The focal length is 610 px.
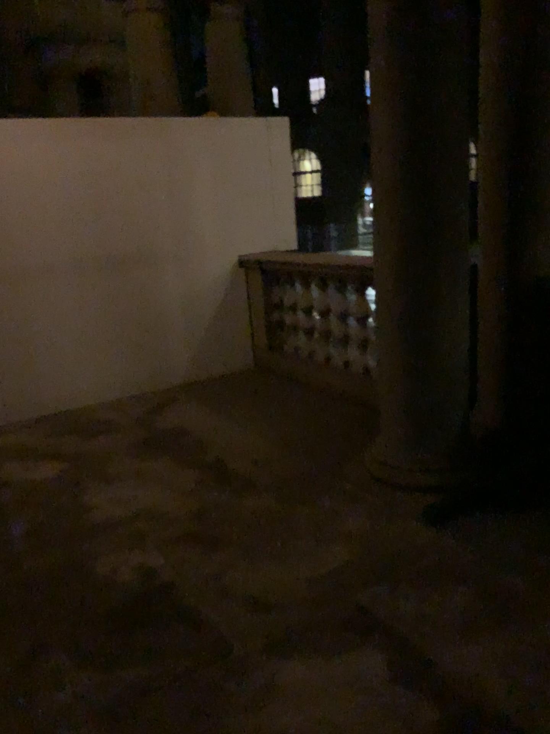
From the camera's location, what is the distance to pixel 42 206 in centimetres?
441

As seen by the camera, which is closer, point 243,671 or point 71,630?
point 243,671

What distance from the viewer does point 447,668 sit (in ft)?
5.99

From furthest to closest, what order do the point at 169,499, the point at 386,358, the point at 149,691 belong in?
the point at 169,499, the point at 386,358, the point at 149,691

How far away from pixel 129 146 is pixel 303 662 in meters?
3.95

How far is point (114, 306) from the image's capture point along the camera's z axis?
15.8 ft

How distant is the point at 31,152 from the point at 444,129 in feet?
10.1

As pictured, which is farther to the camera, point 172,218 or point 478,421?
point 172,218

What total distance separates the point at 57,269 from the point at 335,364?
85.4 inches

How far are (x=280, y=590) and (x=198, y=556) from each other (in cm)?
44

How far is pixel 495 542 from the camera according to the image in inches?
96.9

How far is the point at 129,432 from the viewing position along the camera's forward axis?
13.3ft

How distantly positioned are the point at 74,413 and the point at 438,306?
2.99 meters

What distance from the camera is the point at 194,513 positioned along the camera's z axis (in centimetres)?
292

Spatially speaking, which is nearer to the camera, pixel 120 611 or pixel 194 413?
pixel 120 611

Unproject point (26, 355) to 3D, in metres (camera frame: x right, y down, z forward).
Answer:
(-1.81, -0.02, 4.50)

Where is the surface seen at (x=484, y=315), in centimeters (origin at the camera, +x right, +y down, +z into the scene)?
(102, -21, 297)

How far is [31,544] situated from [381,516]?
1.56 metres

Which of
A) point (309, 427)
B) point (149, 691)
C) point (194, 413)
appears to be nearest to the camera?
point (149, 691)

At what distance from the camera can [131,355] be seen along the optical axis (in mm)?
4938

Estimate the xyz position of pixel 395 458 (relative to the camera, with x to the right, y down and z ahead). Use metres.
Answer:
(0.56, 0.46, 2.84)

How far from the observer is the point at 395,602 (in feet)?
7.04

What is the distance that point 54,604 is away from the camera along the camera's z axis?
229 cm
